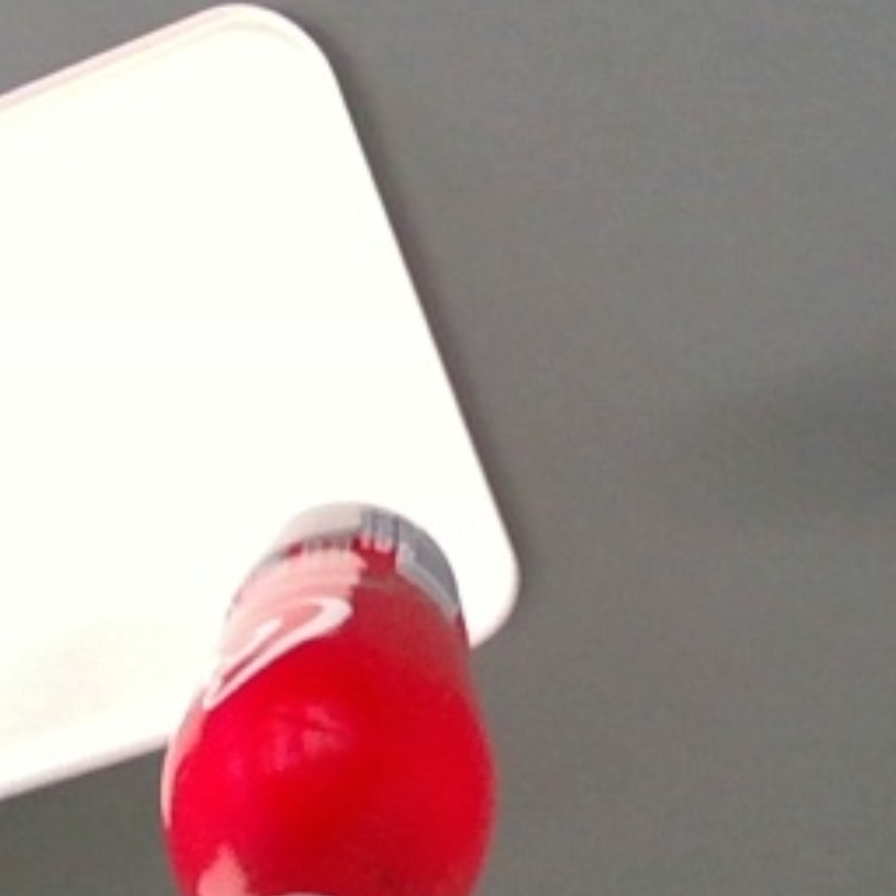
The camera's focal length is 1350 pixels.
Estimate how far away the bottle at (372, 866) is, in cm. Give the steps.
Real size ≈ 4.6 cm
Endpoints: (173, 866), (481, 866)
Size in the image = 481 - 173 = 308 px
Distance = focal length · real size / size in the image = 1350 · 4.6 / 308 = 20.2 cm
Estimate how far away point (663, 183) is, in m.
0.500
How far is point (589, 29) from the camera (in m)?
0.482
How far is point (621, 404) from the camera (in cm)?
53.0
